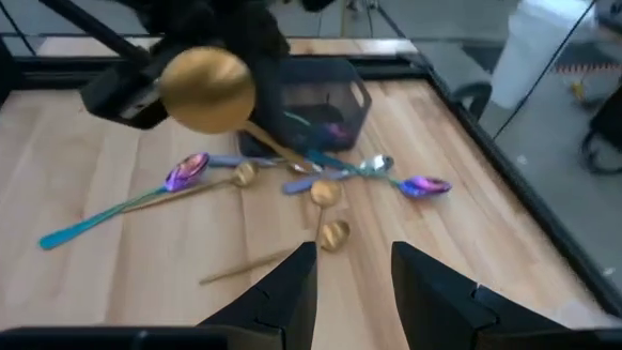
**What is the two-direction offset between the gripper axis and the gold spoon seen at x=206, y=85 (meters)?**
left 0.065 m, then up 0.047 m

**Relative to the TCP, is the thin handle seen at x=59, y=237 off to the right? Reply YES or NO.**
NO

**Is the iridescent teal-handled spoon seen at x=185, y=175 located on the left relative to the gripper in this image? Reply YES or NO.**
YES

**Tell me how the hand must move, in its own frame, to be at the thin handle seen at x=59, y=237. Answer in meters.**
left 0.310 m, then down 0.123 m, then forward 0.245 m

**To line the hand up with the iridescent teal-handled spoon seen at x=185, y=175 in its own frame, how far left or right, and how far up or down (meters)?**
left 0.192 m, then down 0.076 m

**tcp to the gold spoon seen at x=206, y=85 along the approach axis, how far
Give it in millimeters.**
66 mm

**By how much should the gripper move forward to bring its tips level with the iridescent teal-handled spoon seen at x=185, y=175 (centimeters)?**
32.4 cm

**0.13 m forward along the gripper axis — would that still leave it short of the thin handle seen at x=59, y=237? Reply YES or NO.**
YES

